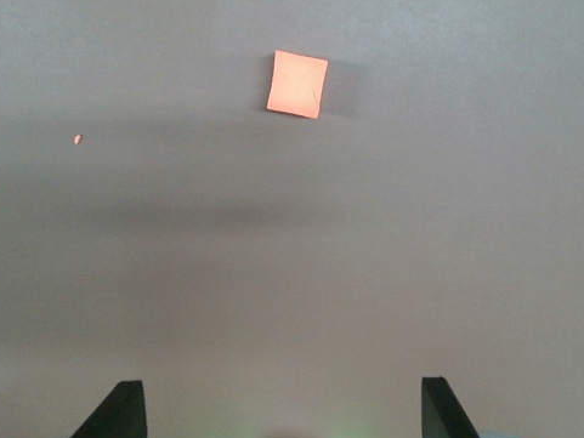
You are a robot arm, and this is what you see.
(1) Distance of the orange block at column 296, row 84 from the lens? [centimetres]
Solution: ~54.9 centimetres
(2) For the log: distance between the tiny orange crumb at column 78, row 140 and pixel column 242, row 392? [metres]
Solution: ~0.428 metres
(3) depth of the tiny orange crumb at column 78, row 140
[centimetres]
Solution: ~61.3 centimetres
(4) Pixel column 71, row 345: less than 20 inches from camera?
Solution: no
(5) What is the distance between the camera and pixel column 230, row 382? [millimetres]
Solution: ~713 millimetres
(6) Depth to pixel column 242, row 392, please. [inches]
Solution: ~28.2 inches
